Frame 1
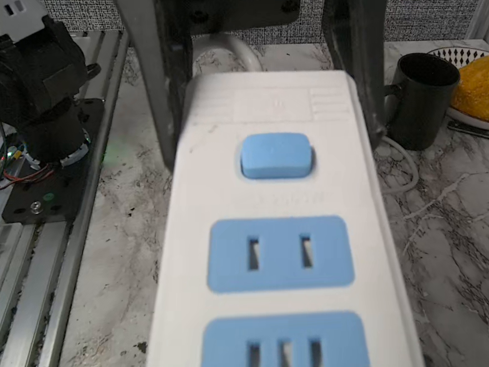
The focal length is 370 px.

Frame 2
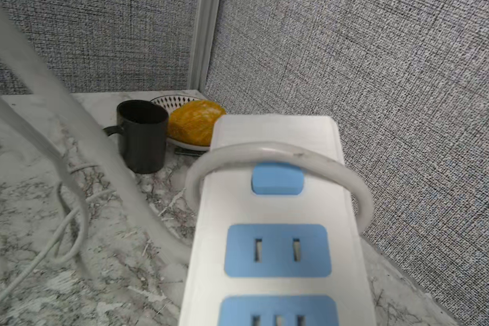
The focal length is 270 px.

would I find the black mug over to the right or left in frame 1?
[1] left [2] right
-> [2]
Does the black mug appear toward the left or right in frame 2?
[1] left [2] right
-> [1]
